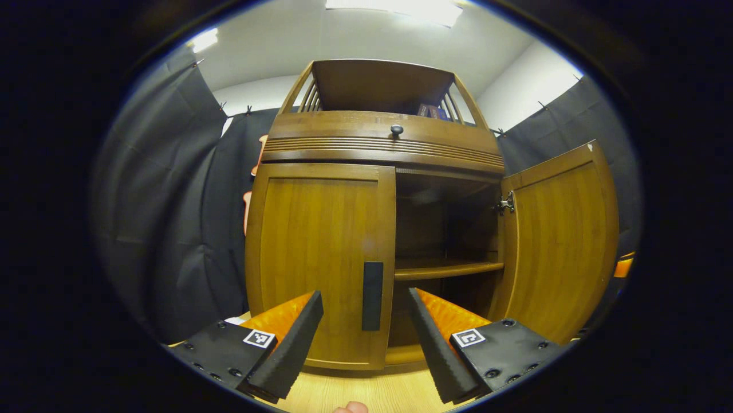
(1) For this image, determine the depth of the brown wooden shoe cabinet at (378, 143).
Solution: 14.0 inches
(2) Which one is closer to the lens, the spot at (279, 103) or the spot at (274, 226), in this image?
Solution: The spot at (274, 226)
(3) Work out how far the spot at (359, 144) is from the camera's viewpoint.
Solution: 13.9 inches
(4) Which object, the spot at (474, 280) or the spot at (404, 151), has more distance to the camera?
Solution: The spot at (474, 280)
(5) Which has the larger depth value, the spot at (258, 98) or the spot at (466, 295)?
Solution: The spot at (258, 98)
